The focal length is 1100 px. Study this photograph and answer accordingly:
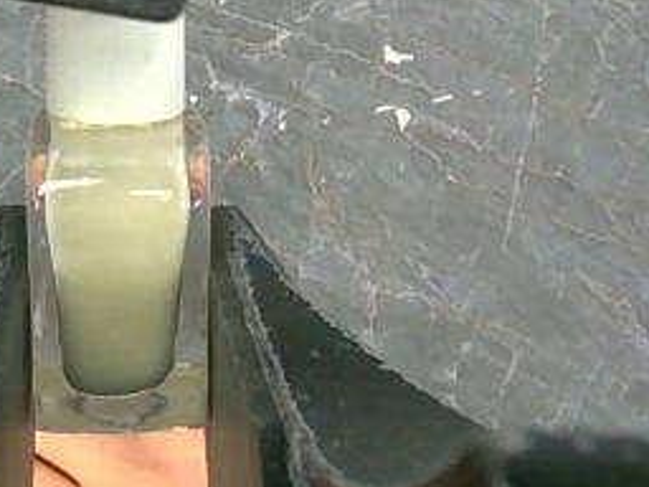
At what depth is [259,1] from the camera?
0.391 metres

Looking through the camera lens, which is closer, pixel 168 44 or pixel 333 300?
pixel 168 44

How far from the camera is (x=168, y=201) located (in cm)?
11.6

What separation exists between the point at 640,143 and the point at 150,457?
21.3cm

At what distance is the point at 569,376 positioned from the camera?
360 mm

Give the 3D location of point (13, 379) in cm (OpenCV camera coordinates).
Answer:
(-2.9, 1.3, 10.1)

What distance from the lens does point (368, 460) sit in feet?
0.244

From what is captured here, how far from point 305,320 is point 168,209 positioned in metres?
0.021

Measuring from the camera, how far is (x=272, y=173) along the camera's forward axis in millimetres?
365

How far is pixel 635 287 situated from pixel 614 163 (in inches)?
1.77

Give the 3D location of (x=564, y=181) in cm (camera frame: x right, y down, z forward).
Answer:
(7.9, -2.2, 38.9)

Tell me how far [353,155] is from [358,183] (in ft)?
0.034

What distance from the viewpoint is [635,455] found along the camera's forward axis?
0.124ft

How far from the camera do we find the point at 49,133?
123 mm

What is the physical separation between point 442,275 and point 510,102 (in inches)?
2.87

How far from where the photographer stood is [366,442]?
78mm

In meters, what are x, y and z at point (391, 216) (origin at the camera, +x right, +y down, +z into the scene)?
(0.020, -0.009, 0.369)

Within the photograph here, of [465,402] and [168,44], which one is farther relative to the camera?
[465,402]

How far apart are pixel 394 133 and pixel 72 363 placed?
0.270 metres

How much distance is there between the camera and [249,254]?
0.118 meters
